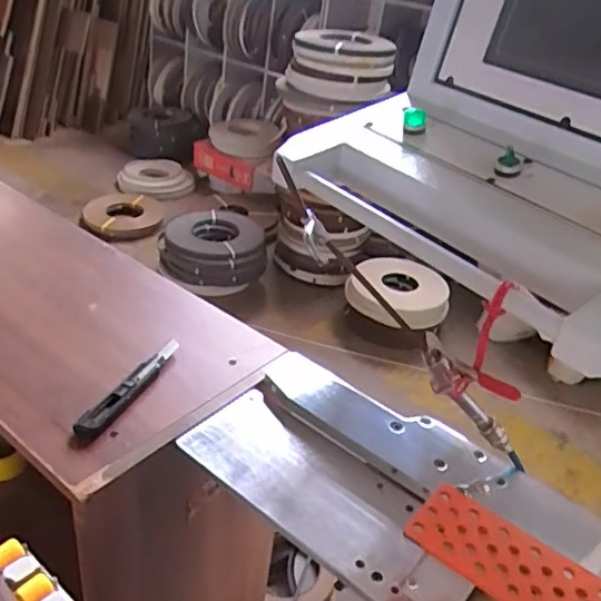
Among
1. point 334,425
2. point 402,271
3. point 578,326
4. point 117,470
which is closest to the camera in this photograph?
point 578,326

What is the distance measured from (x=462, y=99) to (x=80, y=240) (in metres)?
0.722

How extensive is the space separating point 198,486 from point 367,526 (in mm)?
265

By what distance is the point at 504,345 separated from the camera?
283.3 cm

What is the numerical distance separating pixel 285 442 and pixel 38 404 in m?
0.313

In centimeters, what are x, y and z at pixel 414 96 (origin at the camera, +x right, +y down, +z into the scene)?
(16.0, -28.6, 87.9)

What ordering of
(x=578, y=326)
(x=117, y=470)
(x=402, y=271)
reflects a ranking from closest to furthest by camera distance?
(x=578, y=326) < (x=117, y=470) < (x=402, y=271)

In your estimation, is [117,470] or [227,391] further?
[227,391]

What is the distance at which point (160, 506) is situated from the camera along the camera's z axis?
0.781 metres

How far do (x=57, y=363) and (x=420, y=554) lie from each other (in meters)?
0.536

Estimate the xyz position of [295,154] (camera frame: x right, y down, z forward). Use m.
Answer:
(-0.006, -0.186, 0.796)

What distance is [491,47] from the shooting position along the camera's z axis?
79.9 centimetres

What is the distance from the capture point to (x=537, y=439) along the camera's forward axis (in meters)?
2.420

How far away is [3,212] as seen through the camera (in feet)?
4.193

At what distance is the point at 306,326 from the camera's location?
114.00 inches

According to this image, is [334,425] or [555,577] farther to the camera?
[334,425]

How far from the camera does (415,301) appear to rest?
8.879 feet

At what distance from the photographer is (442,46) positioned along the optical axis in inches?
33.58

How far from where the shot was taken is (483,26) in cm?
81.0

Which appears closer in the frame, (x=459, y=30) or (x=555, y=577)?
(x=555, y=577)

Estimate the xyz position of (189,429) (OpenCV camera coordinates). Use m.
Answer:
(-0.132, 0.153, 0.745)

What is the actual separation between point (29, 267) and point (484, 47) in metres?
0.816

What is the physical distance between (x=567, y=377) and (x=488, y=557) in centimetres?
224.2
